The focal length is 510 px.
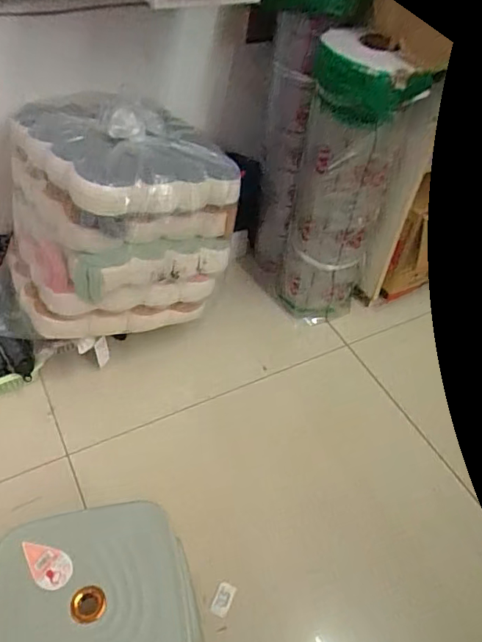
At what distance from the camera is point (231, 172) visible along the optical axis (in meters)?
1.14

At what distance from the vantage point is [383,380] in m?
1.51

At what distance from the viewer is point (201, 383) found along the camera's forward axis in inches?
52.85

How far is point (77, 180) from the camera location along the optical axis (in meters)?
0.95

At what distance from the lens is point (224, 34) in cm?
114.5

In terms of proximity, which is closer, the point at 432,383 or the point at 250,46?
the point at 250,46

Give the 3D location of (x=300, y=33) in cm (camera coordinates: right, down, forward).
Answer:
(14.4, -70.3, 124.5)

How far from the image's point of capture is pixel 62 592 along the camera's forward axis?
70.4cm

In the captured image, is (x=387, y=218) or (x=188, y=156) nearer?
(x=188, y=156)

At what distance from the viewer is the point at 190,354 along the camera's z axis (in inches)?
54.56

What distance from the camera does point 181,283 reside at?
120.4 centimetres

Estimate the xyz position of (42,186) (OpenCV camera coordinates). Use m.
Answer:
(-0.423, -0.287, 1.090)

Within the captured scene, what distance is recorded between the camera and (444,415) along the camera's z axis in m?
1.49

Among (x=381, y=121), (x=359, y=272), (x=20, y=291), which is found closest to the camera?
(x=381, y=121)

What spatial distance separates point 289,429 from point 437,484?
15.69 inches

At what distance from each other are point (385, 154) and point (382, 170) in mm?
46

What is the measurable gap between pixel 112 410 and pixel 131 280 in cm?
35.4

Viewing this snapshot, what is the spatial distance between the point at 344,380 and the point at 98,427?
663mm

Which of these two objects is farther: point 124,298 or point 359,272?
point 359,272

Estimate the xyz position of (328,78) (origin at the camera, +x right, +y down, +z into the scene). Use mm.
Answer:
(193, -531, 1117)

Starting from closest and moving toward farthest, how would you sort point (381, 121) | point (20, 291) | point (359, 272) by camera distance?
point (381, 121) < point (20, 291) < point (359, 272)

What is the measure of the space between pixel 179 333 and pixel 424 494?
2.500 feet

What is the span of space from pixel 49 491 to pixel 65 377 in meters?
0.28
